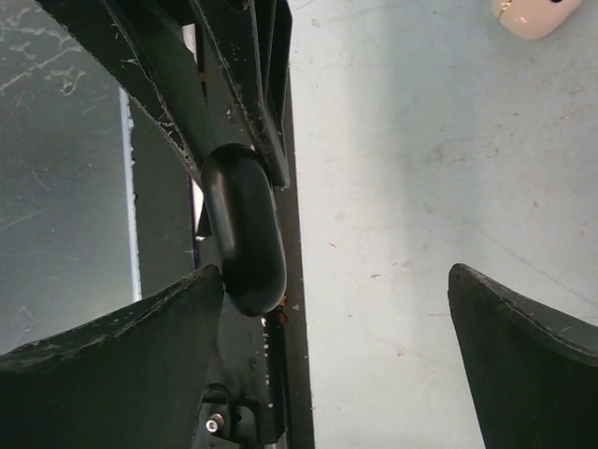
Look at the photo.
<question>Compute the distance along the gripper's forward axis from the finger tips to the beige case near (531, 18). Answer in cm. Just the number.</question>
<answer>17.2</answer>
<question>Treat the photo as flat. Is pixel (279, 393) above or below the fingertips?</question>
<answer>below</answer>
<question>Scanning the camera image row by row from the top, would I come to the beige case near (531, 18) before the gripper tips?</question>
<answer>yes</answer>
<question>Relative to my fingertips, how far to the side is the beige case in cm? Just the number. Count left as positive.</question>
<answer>-12.1</answer>
